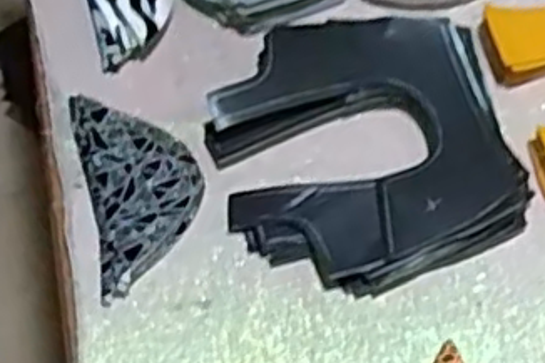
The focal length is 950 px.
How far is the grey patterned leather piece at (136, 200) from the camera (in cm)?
62.4
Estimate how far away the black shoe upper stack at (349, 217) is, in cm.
63.3
